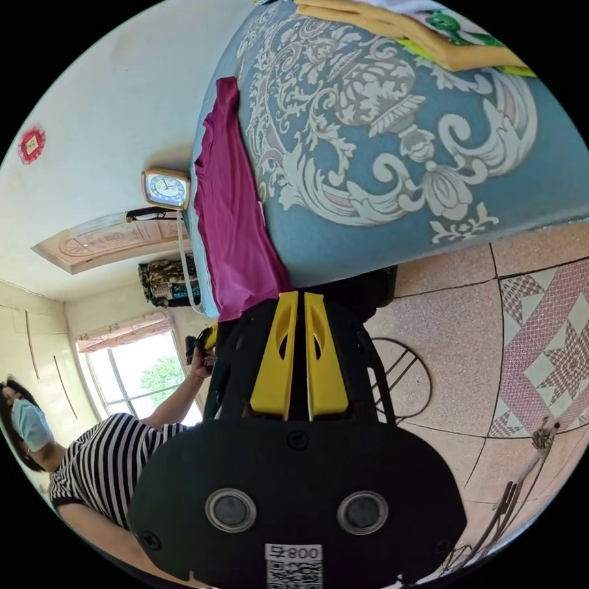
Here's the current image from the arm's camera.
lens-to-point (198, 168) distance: 59.7 cm
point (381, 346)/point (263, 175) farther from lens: Point (381, 346)
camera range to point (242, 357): 7.5 cm
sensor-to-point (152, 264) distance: 210.5 cm
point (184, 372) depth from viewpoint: 291.5 cm
